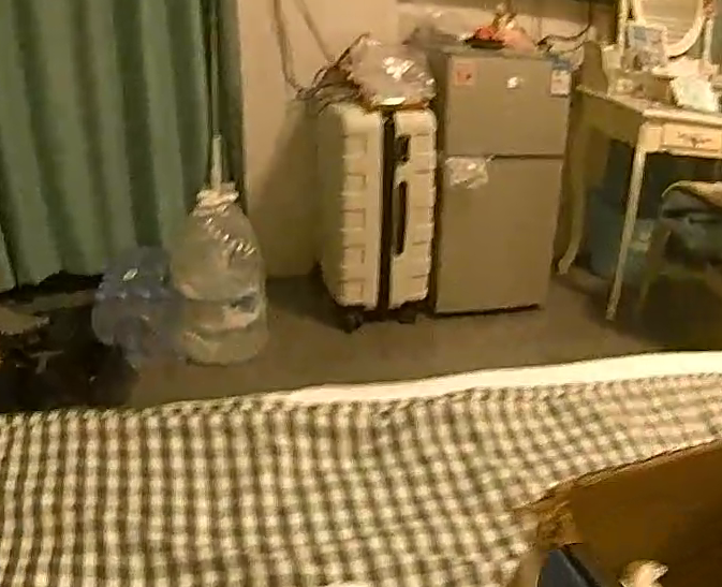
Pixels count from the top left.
In camera coordinates, the spot at pixel x=130, y=513 has a depth of 1.6 feet.
As for the spot at pixel x=382, y=176 and the spot at pixel x=337, y=567, the farther away is the spot at pixel x=382, y=176.
The camera is separated from the spot at pixel x=284, y=187 by 7.0 feet.
From where the picture was taken, the spot at pixel x=421, y=524 is about 1.6 feet away.
Along the camera's viewing axis, the spot at pixel x=238, y=162 is 6.8 feet out.
The distance separating the spot at pixel x=192, y=150 and the spot at pixel x=284, y=187 is roughly 1.1 feet.
Measured from the camera, the spot at pixel x=192, y=150 is 6.7 feet away.
A string stretched from the spot at pixel x=238, y=162 to the spot at pixel x=382, y=176 would measure 1.8 feet.
